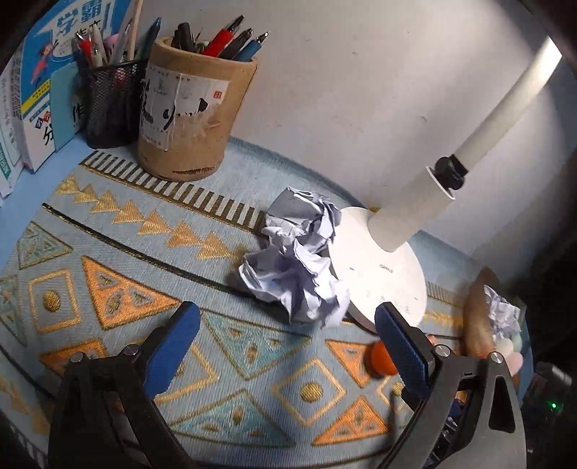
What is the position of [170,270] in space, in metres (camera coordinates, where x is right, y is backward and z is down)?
(-0.084, -0.145, 0.021)

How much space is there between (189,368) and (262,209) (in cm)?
15.7

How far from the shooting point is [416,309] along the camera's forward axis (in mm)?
212

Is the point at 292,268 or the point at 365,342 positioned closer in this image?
the point at 292,268

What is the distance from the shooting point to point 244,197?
0.707 feet

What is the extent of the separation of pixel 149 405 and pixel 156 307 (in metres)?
0.097

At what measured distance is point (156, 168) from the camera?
17.3cm

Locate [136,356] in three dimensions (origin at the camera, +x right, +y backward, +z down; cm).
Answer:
(-5.6, -6.1, 4.3)

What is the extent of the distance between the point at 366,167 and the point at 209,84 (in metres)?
0.206

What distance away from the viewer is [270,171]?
0.255m

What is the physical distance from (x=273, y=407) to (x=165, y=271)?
12.3cm

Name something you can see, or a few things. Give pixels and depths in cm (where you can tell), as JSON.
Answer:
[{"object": "black mesh cup", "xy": [112, 101]}, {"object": "tan pen cup", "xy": [191, 108], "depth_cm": 13.4}]

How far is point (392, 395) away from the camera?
0.157 metres

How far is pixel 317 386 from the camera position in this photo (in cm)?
14.1

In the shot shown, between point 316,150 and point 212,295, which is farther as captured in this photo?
point 316,150

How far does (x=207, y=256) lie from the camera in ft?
0.541

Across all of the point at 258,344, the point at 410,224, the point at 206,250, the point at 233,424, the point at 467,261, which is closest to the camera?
the point at 233,424

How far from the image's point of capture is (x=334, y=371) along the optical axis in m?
0.153
